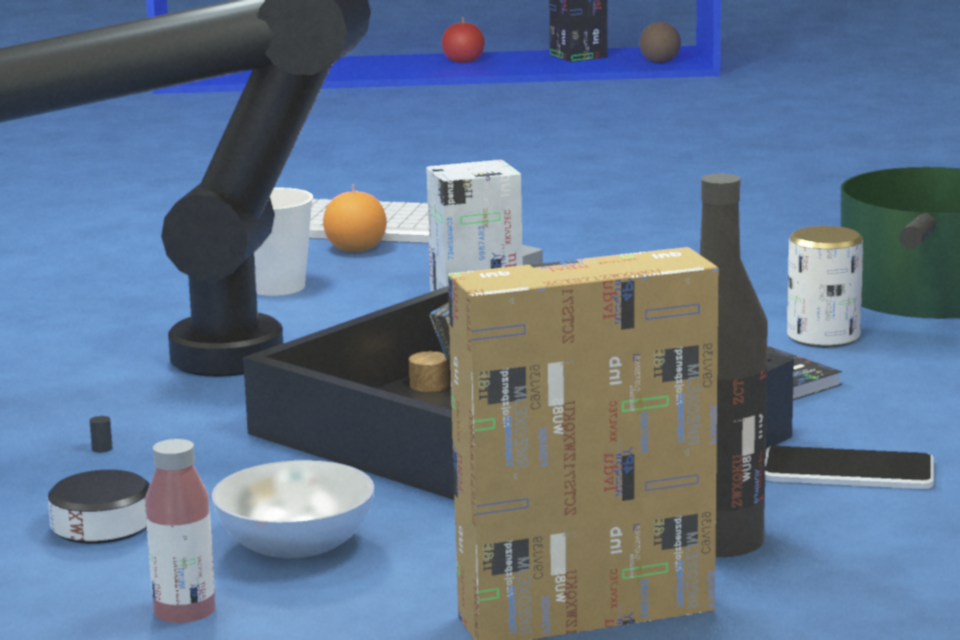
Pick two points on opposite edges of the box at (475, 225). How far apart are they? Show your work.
Actual size ≈ 9.9 cm
Edge pixels: (428, 227), (521, 224)
Size in the image = √((521 − 428)² + (227 − 224)²) = 93 px
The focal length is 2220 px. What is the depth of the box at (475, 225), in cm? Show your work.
Distance = focal length × actual size / size in the image = 2220 × 9.9 / 93 = 236.3 cm
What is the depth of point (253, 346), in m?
2.208
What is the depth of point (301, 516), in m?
1.848
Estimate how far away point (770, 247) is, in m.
2.603
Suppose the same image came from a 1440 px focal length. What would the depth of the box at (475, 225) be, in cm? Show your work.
Distance = focal length × actual size / size in the image = 1440 × 9.9 / 93 = 153.3 cm
